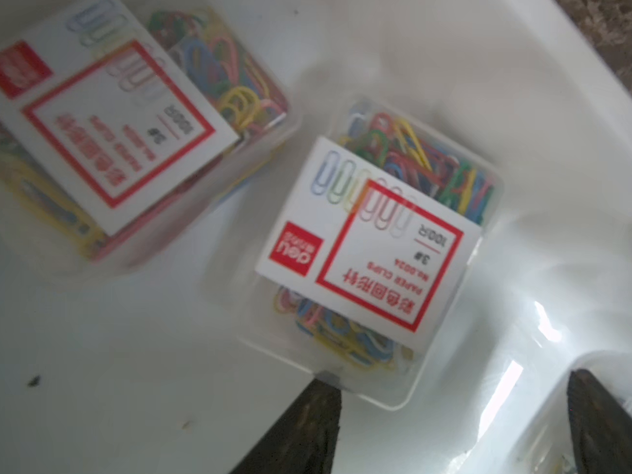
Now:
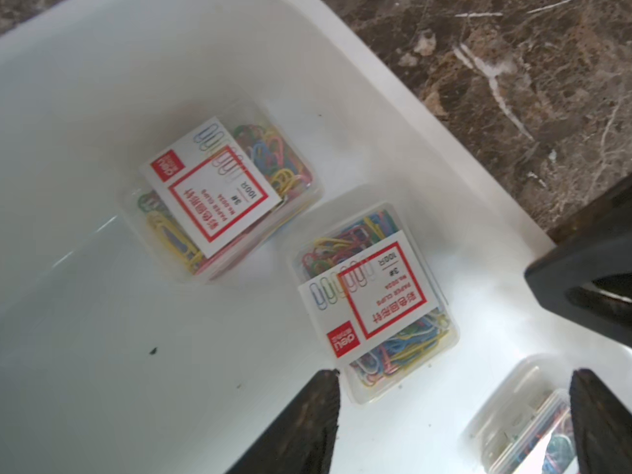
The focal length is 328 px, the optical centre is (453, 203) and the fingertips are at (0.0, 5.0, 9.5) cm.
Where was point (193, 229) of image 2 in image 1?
[79, 185]
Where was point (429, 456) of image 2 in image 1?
out of view
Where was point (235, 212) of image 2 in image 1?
[158, 156]
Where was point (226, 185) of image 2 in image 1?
[137, 110]
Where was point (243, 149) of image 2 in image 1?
[164, 50]
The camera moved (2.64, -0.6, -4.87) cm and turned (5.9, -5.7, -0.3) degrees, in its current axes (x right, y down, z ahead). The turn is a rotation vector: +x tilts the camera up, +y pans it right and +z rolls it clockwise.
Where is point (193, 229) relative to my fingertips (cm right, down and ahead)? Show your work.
Same point in image 1: (79, 185)
Lens distortion: small
Corrected for the turn = (79, 185) rotated by (-5.9, 5.7, 0.3) degrees = (147, 217)
Shift in x = 147 - 193 = -46 px
Pixels from centre = 147 - 453 = -306 px
Depth = (focal length * move right - pixels from centre * move ahead) / shift = (328 * 2.64 - (-306) * (-4.87)) / (-46) = (865.92 - 1490.22) / (-46) = -624.3 / (-46) = 13.6 cm
Right of the camera = (x - centre x) * depth / focal length = (193 - 453) * 13.6 / 328 = -10.8 cm
Down from the camera = (y - centre y) * depth / focal length = (229 - 203) * 13.6 / 328 = 1.1 cm
Offset = (right, down, depth) - fingertips = (-10.8, 1.1, 13.6) - (0.0, 5.0, 9.5) = (-10.8, -3.9, 4.1) cm
Is that point where the fingertips would close? no
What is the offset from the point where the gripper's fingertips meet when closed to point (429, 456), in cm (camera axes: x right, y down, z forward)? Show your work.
Same point in image 1: out of view, so can't triangulate
Depth by eye: about 15.2 cm
Right of the camera: about -1.1 cm
Down from the camera: about 11.0 cm
Offset = (right, down, depth) - fingertips = (-1.1, 11.0, 15.2) - (0.0, 5.0, 9.5) = (-1.1, 6.0, 5.7) cm
Is that point where the fingertips would close? no
